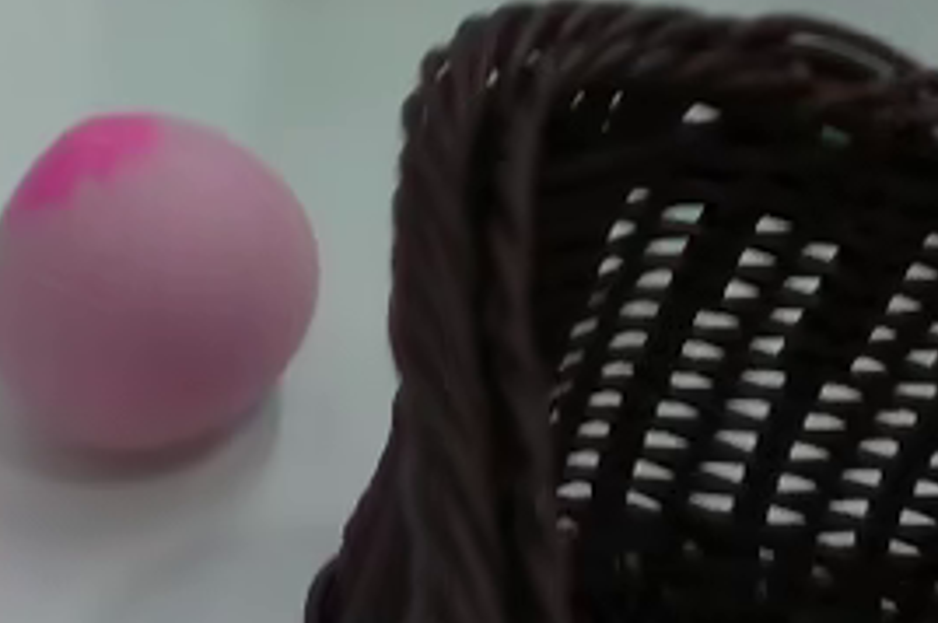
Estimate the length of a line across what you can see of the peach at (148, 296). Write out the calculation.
Actual span ~ 6.2 cm
Edges: (6, 208), (279, 378)
Span in the image = sqrt((279 - 6)**2 + (378 - 208)**2) = 322 px
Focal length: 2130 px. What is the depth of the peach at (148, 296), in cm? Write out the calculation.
Distance from the camera = focal length * actual span / span in the image = 2130 * 6.2 / 322 = 41.0 cm
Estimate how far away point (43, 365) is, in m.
0.399
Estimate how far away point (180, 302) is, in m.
0.387
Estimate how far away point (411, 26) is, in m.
0.520
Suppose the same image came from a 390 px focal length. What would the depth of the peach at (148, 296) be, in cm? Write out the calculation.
Distance from the camera = focal length * actual span / span in the image = 390 * 6.2 / 322 = 7.5 cm
